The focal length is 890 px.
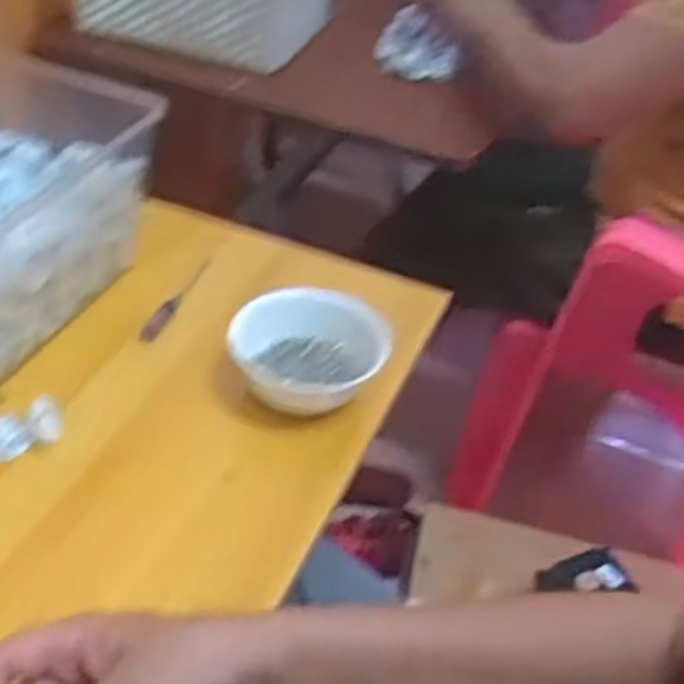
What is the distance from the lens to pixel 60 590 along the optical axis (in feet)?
1.801

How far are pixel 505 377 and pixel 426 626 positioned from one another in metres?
0.960

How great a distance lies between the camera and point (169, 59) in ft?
3.436

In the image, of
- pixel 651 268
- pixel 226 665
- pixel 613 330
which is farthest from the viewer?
pixel 613 330

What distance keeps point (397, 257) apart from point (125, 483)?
2.018ft

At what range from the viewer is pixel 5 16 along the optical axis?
1.009 m

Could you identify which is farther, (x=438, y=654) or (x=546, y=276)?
(x=546, y=276)

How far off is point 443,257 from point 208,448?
0.582 m

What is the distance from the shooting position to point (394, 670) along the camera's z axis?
437 millimetres

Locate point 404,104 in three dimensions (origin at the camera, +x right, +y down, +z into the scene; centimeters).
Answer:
(6.7, -26.7, 105.3)

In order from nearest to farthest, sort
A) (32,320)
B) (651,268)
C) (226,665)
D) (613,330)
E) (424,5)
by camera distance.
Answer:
(226,665) < (32,320) < (651,268) < (613,330) < (424,5)

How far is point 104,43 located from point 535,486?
0.921m

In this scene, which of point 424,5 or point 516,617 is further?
point 424,5

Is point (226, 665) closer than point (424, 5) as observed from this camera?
Yes

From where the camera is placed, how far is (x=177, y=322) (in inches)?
28.79

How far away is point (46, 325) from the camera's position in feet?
2.210

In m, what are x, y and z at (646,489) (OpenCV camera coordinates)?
(0.476, 0.236, 1.443)

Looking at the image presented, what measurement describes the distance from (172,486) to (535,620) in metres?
0.269

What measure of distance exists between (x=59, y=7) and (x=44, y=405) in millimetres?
625

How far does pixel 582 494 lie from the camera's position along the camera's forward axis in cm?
145.9

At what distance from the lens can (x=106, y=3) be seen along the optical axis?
3.495ft

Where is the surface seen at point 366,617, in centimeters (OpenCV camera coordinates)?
(1.2, 14.0, 44.4)

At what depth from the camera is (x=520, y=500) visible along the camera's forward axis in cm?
147.0
